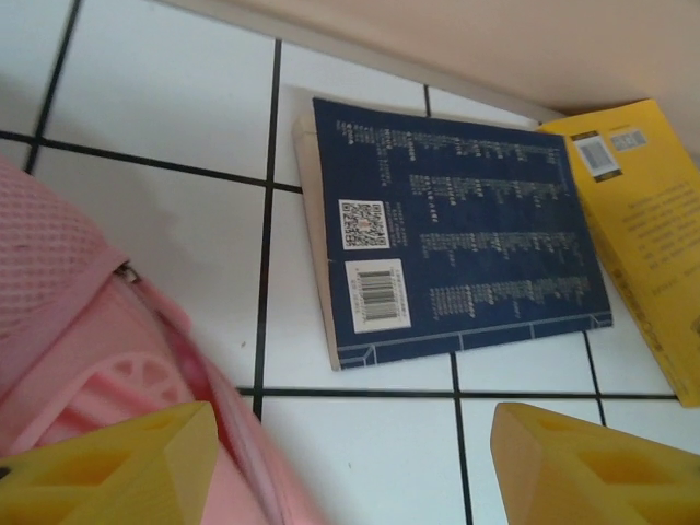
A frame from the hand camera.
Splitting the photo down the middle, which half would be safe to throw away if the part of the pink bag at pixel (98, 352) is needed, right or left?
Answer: right
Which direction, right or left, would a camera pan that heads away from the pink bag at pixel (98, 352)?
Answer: right
